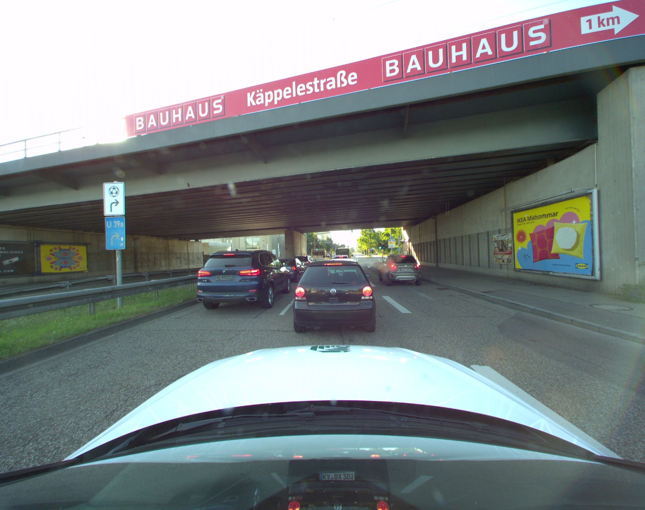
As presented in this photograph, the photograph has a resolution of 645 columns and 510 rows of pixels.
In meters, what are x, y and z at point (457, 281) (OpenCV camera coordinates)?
(6.20, 1.33, 11.50)

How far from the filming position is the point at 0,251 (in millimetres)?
18603

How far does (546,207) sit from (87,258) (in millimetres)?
36425

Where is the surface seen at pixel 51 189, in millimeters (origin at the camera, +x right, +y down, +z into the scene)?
(-16882, -3841, 14782)

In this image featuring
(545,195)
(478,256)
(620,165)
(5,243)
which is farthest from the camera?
(5,243)

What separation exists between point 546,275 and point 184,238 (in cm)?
4453

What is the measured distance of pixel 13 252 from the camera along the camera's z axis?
1927 centimetres

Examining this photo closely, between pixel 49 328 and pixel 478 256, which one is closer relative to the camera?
pixel 49 328

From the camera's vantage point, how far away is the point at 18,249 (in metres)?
19.6

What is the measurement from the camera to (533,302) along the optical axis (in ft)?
21.7

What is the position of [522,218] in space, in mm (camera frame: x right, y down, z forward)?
(8470, -1505, 10453)

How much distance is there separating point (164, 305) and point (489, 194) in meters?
15.6

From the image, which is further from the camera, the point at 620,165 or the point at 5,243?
the point at 5,243

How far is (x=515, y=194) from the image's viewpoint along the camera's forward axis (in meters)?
11.0

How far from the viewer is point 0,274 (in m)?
18.6

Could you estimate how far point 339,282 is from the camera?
448 centimetres

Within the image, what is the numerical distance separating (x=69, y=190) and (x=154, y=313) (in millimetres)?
14496

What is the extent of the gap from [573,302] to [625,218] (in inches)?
111

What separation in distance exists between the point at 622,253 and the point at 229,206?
17790 millimetres

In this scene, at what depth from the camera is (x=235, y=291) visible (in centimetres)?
641

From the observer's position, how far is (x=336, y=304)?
14.6 feet

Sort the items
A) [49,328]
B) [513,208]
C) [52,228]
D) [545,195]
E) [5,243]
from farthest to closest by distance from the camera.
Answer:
[52,228], [5,243], [513,208], [545,195], [49,328]

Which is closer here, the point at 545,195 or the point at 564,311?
the point at 564,311
